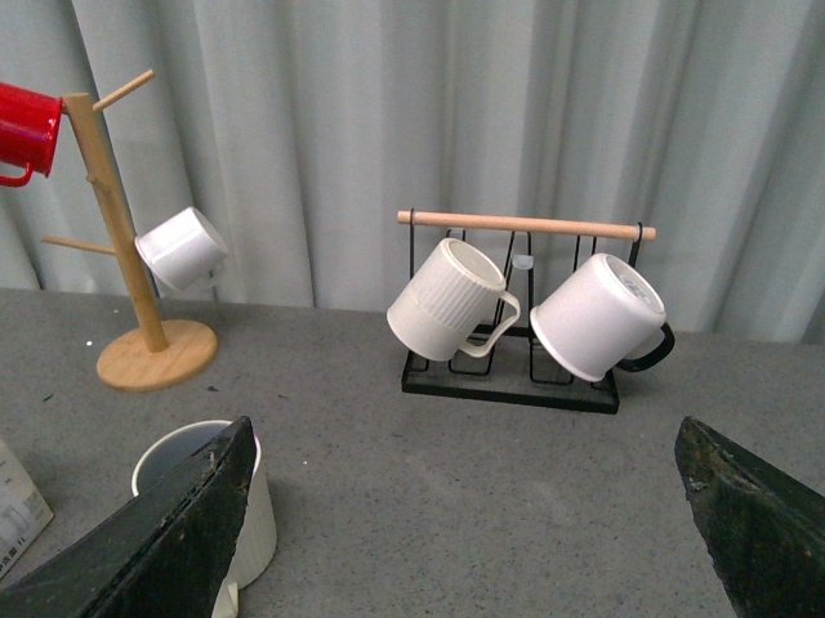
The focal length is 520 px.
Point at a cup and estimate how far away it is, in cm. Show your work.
Location: (456, 289)
Edge pixels: (420, 354), (492, 263)
Span in the image = sqrt((492 - 420)**2 + (354 - 263)**2) = 116 px
Real span ~ 11.2 cm
Distance from the camera = focal length * real span / span in the image = 520 * 11.2 / 116 = 50.2 cm
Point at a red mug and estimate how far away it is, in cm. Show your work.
Location: (30, 115)
Edge pixels: (30, 92), (30, 178)
Span in the image = 178 - 92 = 86 px
Real span ~ 7.0 cm
Distance from the camera = focal length * real span / span in the image = 520 * 7.0 / 86 = 42.3 cm
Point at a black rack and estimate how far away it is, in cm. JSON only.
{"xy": [517, 374], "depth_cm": 56.7}
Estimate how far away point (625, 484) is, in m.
0.441
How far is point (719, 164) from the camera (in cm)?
56.5
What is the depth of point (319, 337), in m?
0.633
